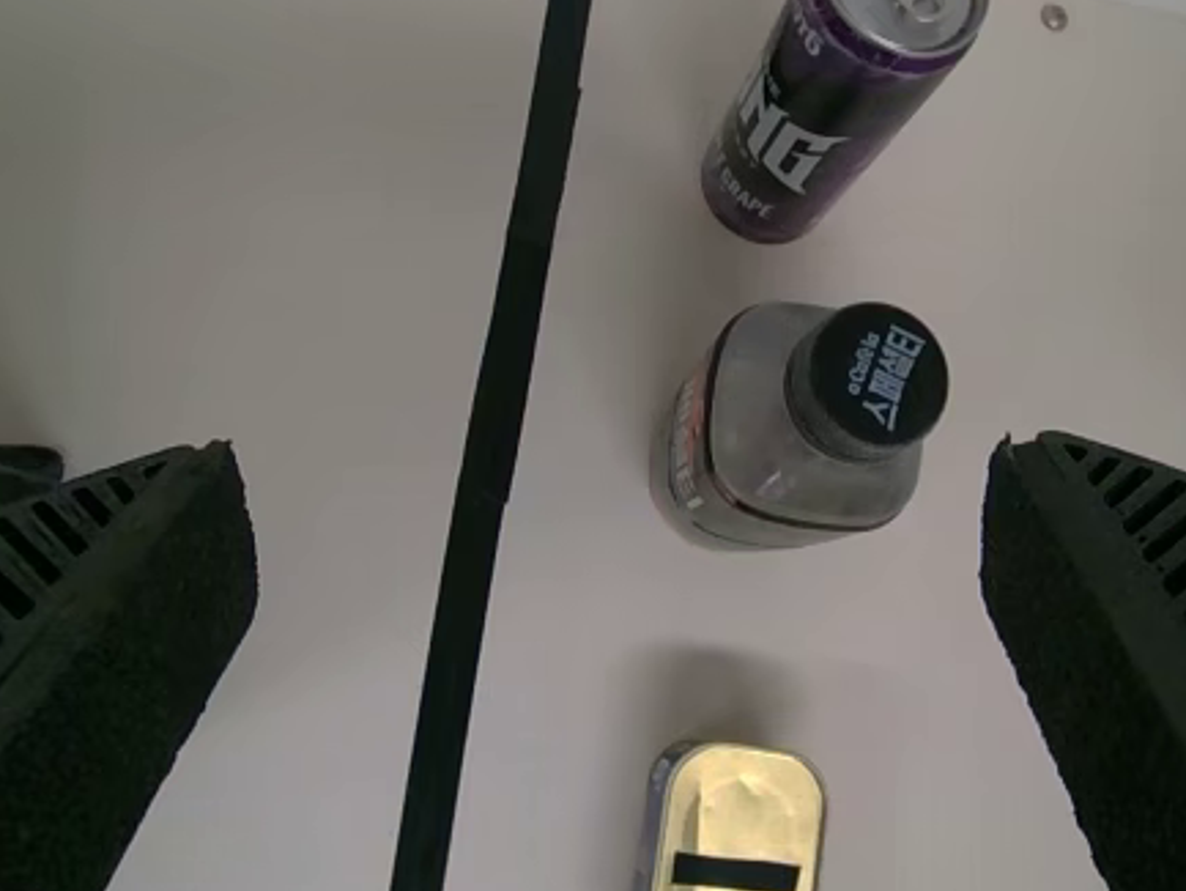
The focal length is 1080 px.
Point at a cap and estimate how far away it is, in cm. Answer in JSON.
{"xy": [866, 374], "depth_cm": 27.4}
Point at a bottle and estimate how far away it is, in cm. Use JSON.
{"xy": [798, 426], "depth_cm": 28.5}
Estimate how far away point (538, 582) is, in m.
0.406
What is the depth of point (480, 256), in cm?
42.9
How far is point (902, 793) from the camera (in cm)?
41.7
